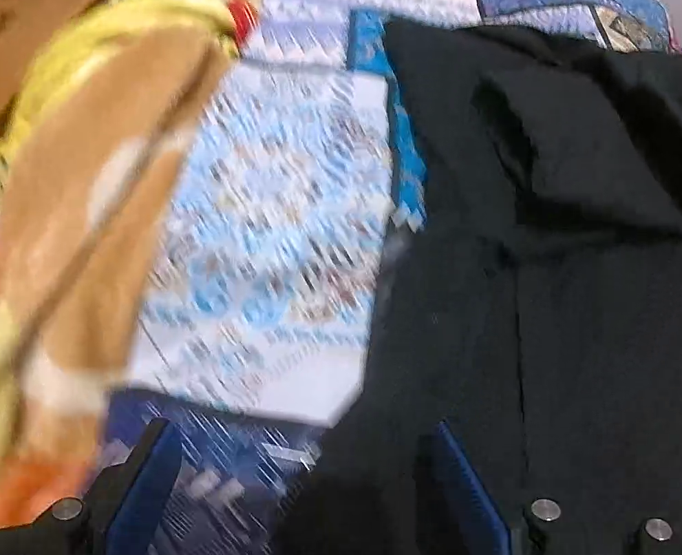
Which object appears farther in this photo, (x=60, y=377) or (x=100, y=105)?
(x=100, y=105)

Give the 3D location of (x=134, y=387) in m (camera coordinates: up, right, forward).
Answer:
(-0.050, -0.096, 0.175)

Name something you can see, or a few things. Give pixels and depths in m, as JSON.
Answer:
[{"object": "large black garment", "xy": [614, 299], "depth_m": 0.182}, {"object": "blue patchwork quilt", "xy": [277, 257], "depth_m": 0.209}]

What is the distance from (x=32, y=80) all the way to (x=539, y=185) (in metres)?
0.326

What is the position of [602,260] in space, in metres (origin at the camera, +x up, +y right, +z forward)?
(0.012, 0.138, 0.193)

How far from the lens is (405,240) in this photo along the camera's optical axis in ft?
0.748

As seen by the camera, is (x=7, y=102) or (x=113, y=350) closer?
(x=113, y=350)

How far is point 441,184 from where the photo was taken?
0.239 meters

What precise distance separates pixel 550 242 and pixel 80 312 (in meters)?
0.237

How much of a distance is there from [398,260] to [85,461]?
0.185 m

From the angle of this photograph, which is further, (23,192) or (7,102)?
(7,102)

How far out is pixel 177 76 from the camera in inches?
8.43

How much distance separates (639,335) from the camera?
16.9cm

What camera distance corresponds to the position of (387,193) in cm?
23.4

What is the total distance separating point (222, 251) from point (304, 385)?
7.6 cm

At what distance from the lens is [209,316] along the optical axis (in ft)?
0.641

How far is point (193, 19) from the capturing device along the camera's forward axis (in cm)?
25.5

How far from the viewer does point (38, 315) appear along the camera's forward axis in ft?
0.502
